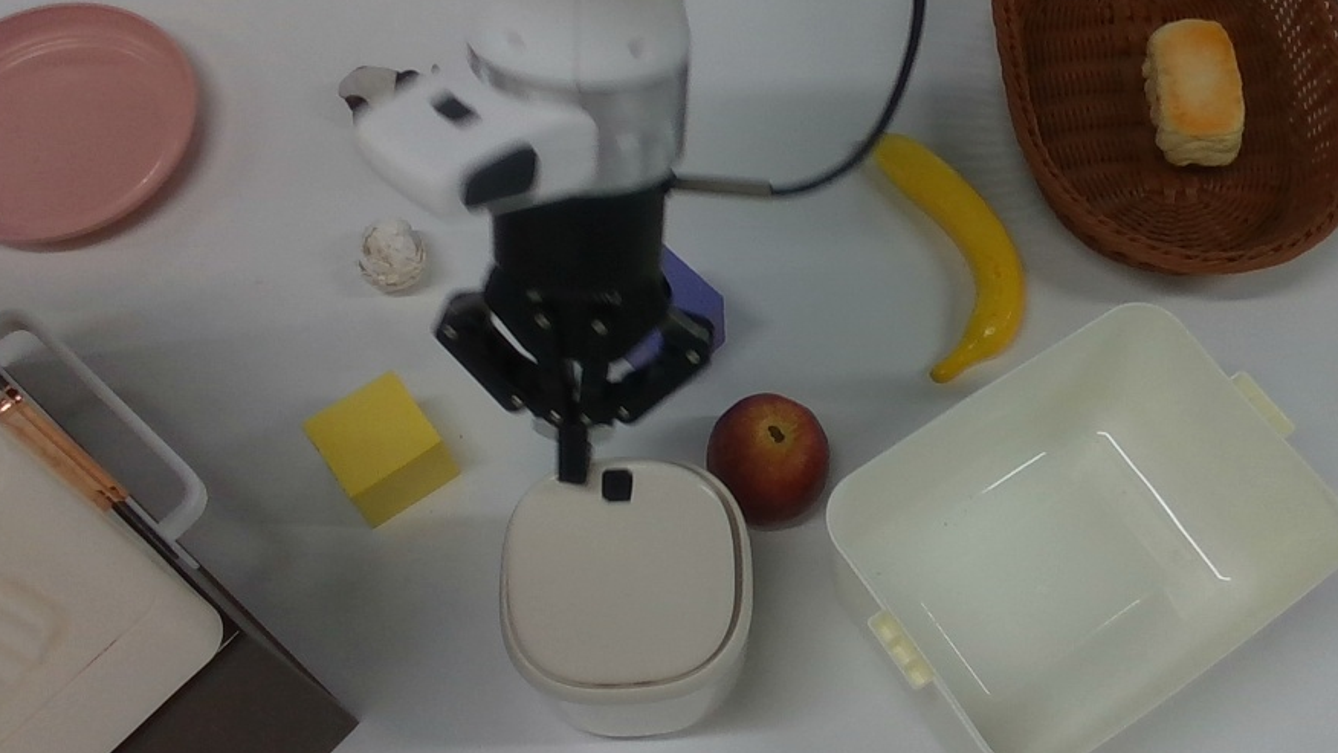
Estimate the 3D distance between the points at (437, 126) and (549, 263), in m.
0.079
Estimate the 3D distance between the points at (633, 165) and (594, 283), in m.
0.058
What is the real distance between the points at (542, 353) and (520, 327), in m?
0.015
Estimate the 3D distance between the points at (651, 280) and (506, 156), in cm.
10.6
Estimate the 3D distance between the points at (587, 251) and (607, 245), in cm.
0.8
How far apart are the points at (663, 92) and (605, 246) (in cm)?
7.0
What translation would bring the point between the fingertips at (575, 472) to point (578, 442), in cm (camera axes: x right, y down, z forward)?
0.5, -1.6, -2.6
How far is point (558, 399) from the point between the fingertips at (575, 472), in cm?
5.6
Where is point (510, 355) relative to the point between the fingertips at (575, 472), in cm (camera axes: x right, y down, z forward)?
-2.5, -5.8, -3.1
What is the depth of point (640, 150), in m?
0.530
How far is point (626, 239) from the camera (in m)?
0.561
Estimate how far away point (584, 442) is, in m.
0.649
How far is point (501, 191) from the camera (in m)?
0.508
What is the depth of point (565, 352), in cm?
61.7
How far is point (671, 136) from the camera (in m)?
0.540
